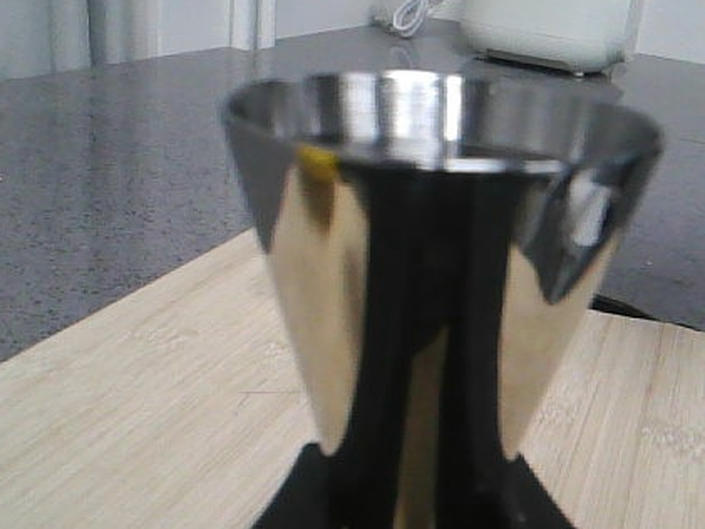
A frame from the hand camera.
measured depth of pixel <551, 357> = 3.3 in.
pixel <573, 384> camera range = 10.5 in.
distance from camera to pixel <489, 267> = 2.7 in.
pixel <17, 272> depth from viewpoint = 13.7 in.
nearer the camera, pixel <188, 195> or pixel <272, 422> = Pixel <272, 422>.
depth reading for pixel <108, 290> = 13.4 in.
